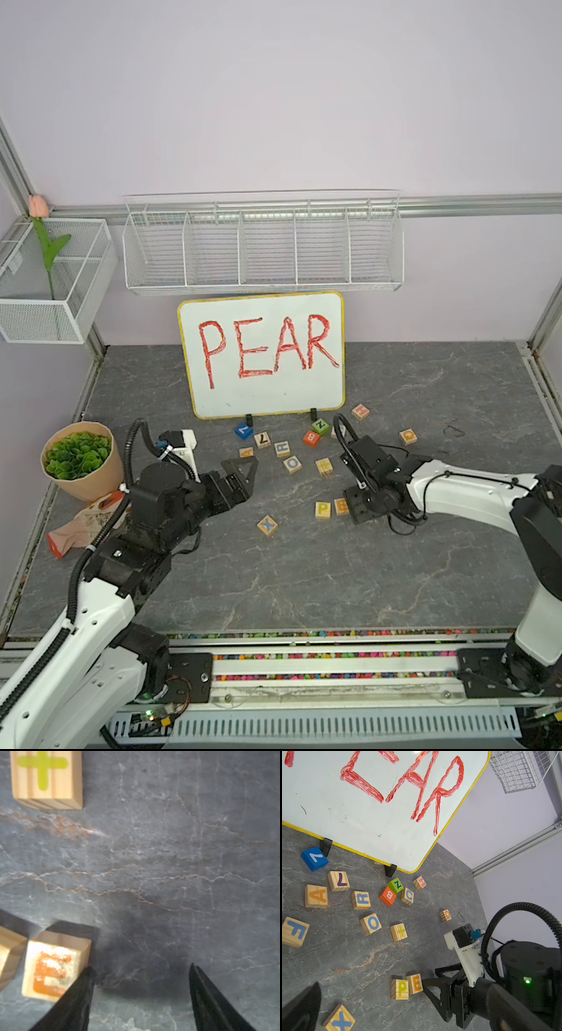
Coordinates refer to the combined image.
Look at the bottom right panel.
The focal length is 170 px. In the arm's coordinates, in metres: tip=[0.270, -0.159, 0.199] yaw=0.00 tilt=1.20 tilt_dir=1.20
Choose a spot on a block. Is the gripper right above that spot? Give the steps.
Block: at (316, 895)
Spot straight below the gripper: (296, 1009)
Gap right in the picture ≈ -0.020 m (measured in the arm's xy plane; from this camera angle, the point appears right of the landing spot)
Gap up in the picture ≈ 0.141 m
Picture right, in the arm's axes = (cos(yaw), sin(yaw)) = (cos(0.00), sin(0.00)) = (1.000, 0.000)
Picture up, in the arm's axes = (-sin(yaw), cos(yaw)) = (0.000, 1.000)
Move = gap right * picture right + gap up * picture up = -0.020 * (1.000, 0.000) + 0.141 * (0.000, 1.000) = (-0.020, 0.141) m
Goal = tip + move = (0.270, -0.159) + (-0.020, 0.141) = (0.250, -0.018) m
Distance to move = sqrt((-0.020)^2 + 0.141^2) = 0.142 m
Lined up (within 0.02 m)? 0.142 >= 0.02, so no
